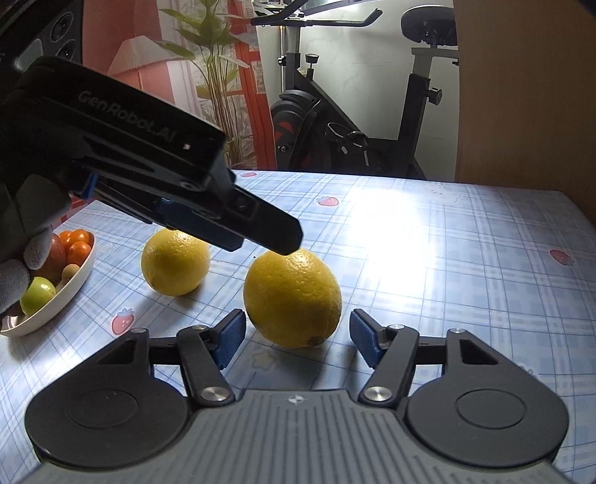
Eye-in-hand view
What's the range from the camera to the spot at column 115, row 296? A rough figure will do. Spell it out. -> twenty-three centimetres
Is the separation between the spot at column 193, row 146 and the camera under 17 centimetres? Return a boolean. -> true
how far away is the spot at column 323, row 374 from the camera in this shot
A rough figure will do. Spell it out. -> fifteen centimetres
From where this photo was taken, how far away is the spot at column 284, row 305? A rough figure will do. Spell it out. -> fourteen centimetres
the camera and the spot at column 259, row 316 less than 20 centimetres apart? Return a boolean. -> true
